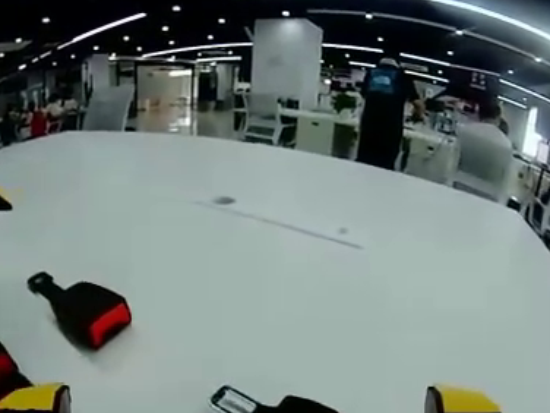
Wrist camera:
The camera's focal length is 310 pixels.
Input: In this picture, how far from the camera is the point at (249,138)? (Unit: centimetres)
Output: 302.6 cm
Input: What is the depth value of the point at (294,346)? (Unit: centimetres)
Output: 25.2 cm
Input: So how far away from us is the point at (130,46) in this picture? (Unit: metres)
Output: 5.546 m
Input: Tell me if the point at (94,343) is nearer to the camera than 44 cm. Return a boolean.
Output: true
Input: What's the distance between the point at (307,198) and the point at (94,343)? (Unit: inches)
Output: 20.4 in
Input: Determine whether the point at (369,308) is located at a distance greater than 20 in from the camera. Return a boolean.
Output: false
